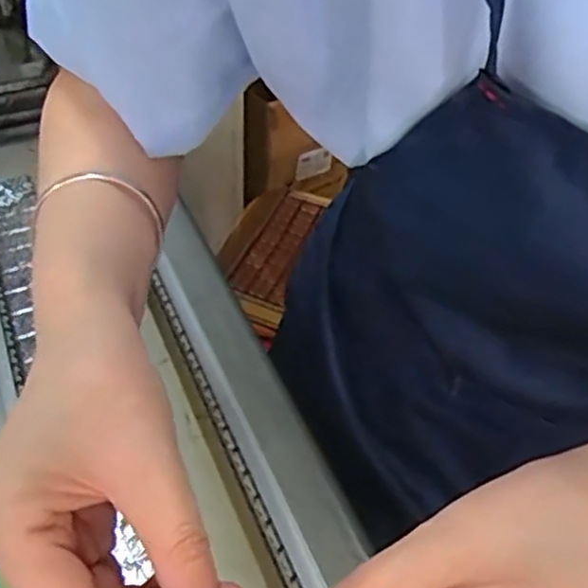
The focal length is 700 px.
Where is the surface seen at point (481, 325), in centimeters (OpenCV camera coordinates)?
(8.9, 1.6, 34.6)

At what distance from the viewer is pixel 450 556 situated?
187 millimetres

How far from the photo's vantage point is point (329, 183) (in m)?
1.702

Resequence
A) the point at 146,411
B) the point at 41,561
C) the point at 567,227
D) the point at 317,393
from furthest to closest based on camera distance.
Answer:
the point at 317,393, the point at 567,227, the point at 146,411, the point at 41,561

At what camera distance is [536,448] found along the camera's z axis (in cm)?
39.2

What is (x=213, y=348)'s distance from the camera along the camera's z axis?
1.600 ft

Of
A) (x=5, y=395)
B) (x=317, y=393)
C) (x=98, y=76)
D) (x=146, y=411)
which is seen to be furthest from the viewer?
(x=317, y=393)

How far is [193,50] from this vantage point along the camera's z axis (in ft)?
0.904

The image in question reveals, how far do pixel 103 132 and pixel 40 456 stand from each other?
0.581 feet

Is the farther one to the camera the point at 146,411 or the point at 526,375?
the point at 526,375

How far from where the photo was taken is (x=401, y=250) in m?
0.336

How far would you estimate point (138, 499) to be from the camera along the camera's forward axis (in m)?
0.195

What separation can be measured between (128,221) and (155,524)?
5.45 inches

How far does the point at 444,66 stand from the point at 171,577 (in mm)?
174

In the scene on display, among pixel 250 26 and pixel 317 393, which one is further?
pixel 317 393

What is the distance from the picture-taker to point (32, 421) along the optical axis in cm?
20.0

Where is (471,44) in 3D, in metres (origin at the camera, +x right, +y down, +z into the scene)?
(0.053, -0.075, 0.226)

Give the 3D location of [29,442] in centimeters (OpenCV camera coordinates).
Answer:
(-7.6, 4.3, 19.4)

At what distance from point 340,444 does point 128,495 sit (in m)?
0.350

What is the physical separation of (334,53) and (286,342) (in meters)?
0.324

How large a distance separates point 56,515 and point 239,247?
0.827m

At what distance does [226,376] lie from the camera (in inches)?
18.82

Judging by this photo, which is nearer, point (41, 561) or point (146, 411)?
point (41, 561)
